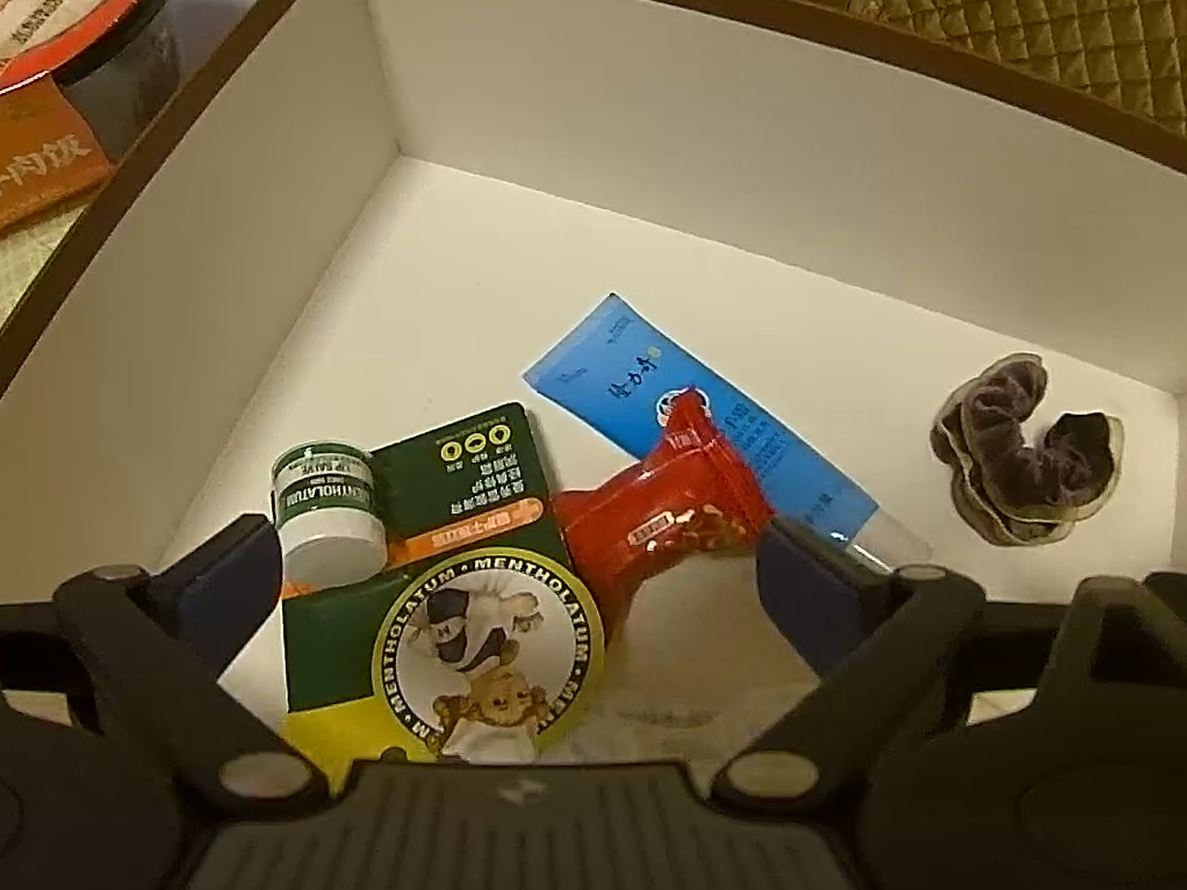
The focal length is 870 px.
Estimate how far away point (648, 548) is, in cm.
23.5
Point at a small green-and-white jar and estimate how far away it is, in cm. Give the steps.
Position in the image: (323, 497)
Edges: (316, 443), (338, 587)
Size in pixels = √((338 - 316)² + (587 - 443)²) = 146 px
True size ≈ 4.3 cm
Distance = focal length · true size / size in pixels = 870 · 4.3 / 146 = 25.6 cm
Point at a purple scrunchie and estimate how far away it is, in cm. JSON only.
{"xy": [1026, 451], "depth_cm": 23.9}
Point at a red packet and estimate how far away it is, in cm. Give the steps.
Position in the image: (666, 509)
Edges: (574, 564), (739, 452)
Size in pixels = √((739 - 574)² + (564 - 452)²) = 199 px
True size ≈ 5.6 cm
Distance = focal length · true size / size in pixels = 870 · 5.6 / 199 = 24.5 cm
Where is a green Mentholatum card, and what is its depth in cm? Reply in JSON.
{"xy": [468, 509], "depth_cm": 25.8}
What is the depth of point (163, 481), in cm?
25.3
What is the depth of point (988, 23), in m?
0.64
